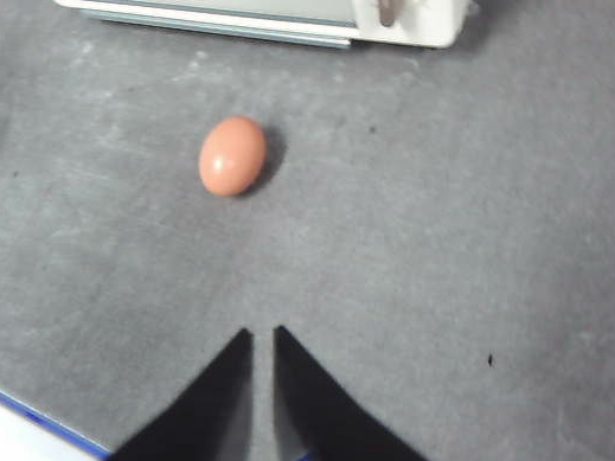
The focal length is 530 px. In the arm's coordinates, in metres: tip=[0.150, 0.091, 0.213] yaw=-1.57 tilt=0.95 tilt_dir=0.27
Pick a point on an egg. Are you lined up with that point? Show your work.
Egg: at (234, 151)
Where the gripper would land, going straight down: (387, 449)
Error right in the picture ≈ -0.074 m
Error up in the picture ≈ 0.178 m
Picture right, in the arm's axes = (cos(yaw), sin(yaw)) = (cos(-1.57), sin(-1.57)) = (0.001, -1.000)
Picture up, in the arm's axes = (-sin(yaw), cos(yaw)) = (1.000, 0.001)
Move = error right * picture right + error up * picture up = -0.074 * (0.001, -1.000) + 0.178 * (1.000, 0.001) = (0.178, 0.074) m
Goal = tip + move = (0.150, 0.091) + (0.178, 0.074) = (0.328, 0.165) m
Distance to move = sqrt(0.178^2 + 0.074^2) = 0.193 m
Lined up (within 0.02 m)? 0.193 >= 0.02, so no
